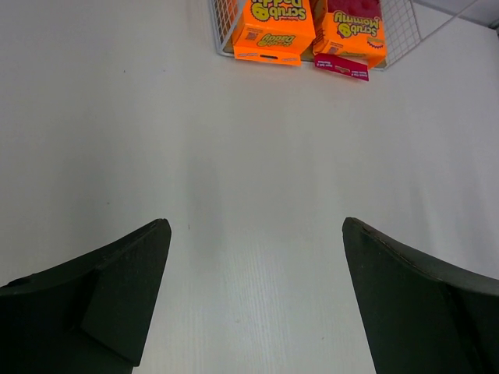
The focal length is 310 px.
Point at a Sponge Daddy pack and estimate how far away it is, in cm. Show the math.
Position in the image: (274, 30)
Edges: (233, 32), (314, 32)
Size in the image = 314 - 233 = 81 px
Actual size ~ 10.7 cm
Distance = focal length * actual size / size in the image = 310 * 10.7 / 81 = 41.0 cm
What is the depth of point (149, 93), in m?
0.350
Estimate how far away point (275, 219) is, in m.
0.378
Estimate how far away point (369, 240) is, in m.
0.114
